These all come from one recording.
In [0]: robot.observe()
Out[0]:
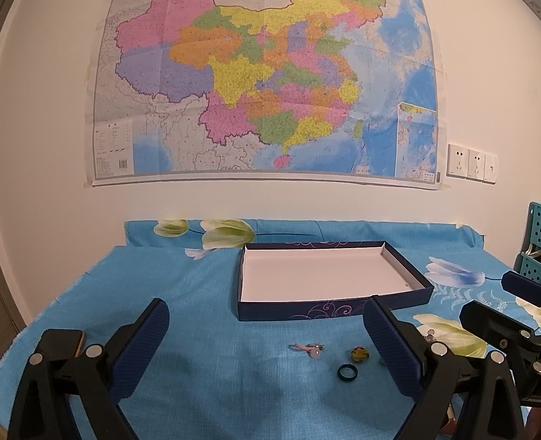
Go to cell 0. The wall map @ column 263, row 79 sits four hundred sixty-two millimetres from the camera.
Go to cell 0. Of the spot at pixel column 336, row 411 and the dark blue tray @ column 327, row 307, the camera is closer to the spot at pixel column 336, row 411.
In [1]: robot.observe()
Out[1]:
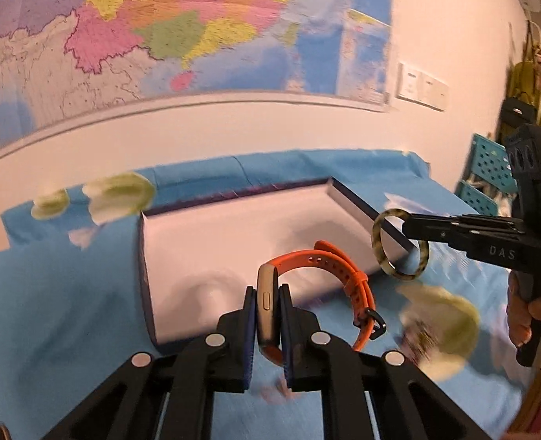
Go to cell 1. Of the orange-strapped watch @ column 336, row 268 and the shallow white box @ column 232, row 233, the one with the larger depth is the shallow white box.
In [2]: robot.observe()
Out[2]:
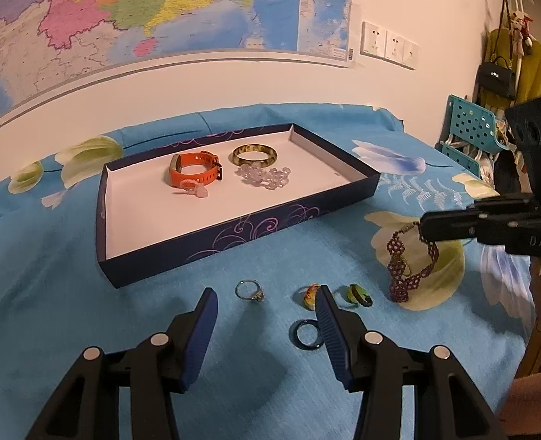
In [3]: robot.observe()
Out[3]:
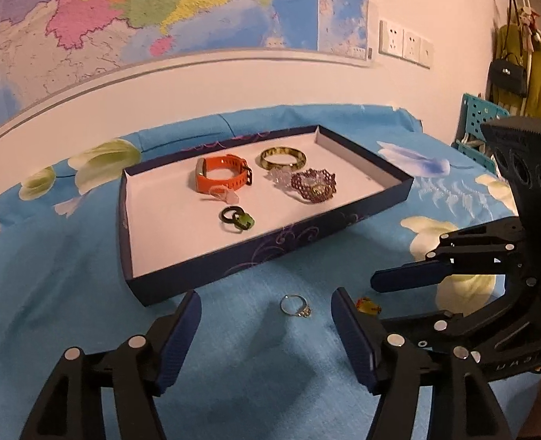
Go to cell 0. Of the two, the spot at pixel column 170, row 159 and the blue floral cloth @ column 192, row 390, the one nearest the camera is the blue floral cloth @ column 192, row 390.
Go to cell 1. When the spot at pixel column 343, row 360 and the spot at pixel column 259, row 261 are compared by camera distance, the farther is the spot at pixel column 259, row 261.
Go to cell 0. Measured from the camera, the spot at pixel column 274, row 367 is two hundred twenty-one millimetres away.
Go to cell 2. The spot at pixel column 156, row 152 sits two hundred ninety-one millimetres from the camera.
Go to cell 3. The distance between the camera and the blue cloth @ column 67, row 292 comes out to one hundred forty-seven millimetres.
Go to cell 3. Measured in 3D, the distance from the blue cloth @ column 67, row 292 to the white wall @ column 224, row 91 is three hundred fifty-seven millimetres.
